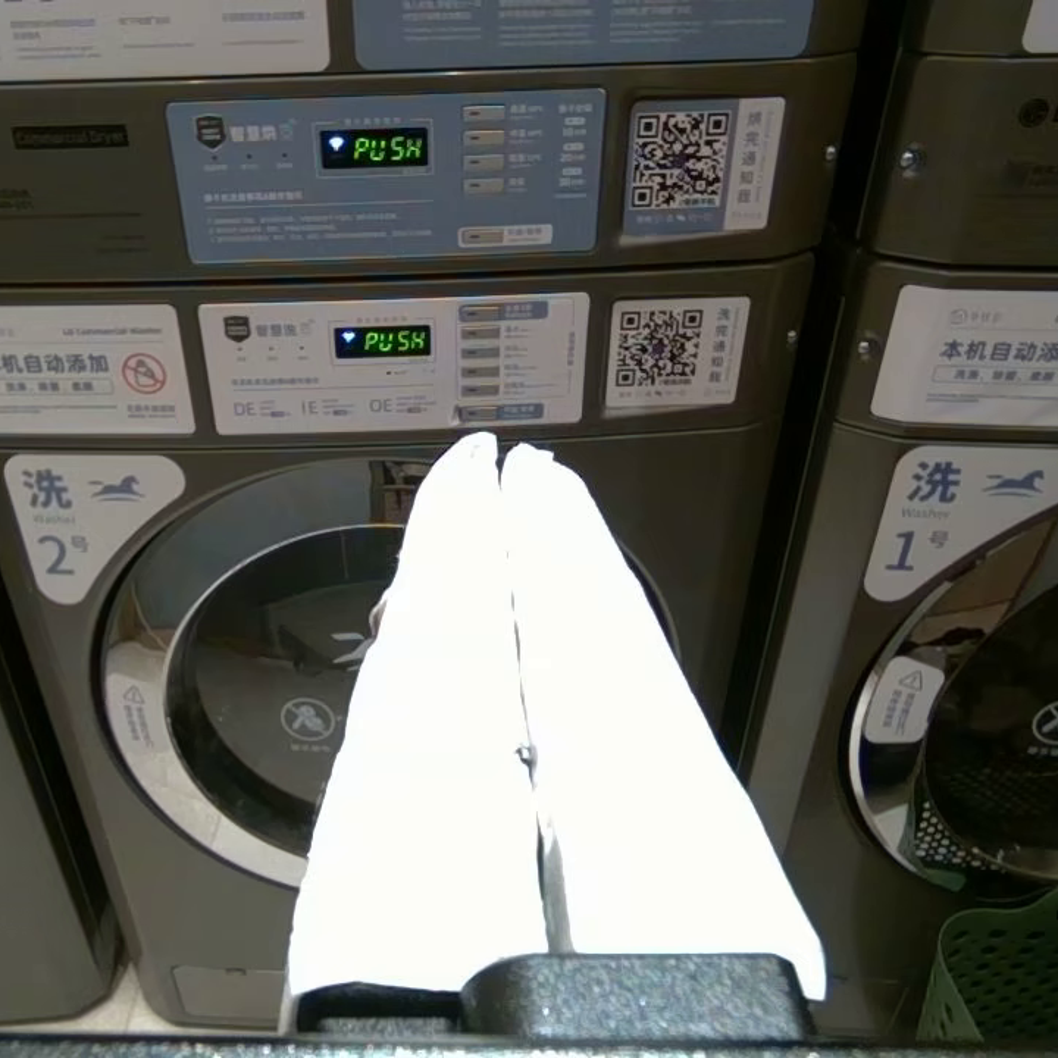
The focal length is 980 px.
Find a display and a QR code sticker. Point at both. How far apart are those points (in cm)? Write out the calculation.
Display: pixel (354, 149), depth: about 63.5 cm
QR code sticker: pixel (681, 137), depth: about 63.9 cm
Offset in the image plane: about 21.3 cm
Depth offset = 63.9 - 63.5 = 0.4 cm
Total distance = sqrt(offset in the image plane^2 + depth offset^2) = sqrt(21.3^2 + 0.4^2) = 21.3 cm
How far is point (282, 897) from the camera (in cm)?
107.9
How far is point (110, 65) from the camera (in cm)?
60.7
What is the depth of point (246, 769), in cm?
99.3
